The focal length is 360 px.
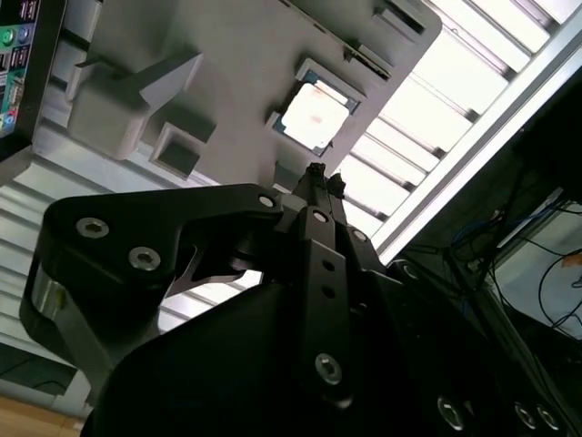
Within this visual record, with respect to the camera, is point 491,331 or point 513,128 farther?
point 491,331

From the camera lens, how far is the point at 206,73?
0.28m

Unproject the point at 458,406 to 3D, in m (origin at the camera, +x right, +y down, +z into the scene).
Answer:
(0.032, 0.035, 0.067)

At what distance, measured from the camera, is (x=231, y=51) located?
10.76 inches

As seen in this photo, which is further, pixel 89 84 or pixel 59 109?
pixel 59 109

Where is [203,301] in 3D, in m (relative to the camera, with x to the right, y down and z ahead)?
(-0.101, 0.100, 0.423)

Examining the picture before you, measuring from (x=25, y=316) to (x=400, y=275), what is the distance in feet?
0.34

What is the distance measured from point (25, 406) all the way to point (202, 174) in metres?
0.83

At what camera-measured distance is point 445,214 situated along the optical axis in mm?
1321

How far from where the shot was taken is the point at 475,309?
1.08m

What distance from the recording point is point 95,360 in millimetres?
67

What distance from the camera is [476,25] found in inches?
10.52

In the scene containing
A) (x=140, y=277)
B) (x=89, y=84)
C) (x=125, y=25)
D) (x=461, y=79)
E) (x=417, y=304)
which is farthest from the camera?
(x=461, y=79)

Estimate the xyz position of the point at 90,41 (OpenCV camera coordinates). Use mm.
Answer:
(-154, -136, 277)

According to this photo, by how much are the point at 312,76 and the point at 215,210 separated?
0.666 feet

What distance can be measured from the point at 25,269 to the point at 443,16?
1.572ft

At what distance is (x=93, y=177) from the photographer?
0.34m

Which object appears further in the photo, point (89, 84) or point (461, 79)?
point (461, 79)

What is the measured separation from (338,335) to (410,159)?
11.14 inches

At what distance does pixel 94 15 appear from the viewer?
0.878 feet

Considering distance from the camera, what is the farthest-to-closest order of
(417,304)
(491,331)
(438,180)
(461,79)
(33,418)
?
(491,331) > (33,418) > (438,180) > (461,79) > (417,304)

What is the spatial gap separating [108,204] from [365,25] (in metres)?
0.24

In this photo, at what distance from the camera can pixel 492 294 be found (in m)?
1.14
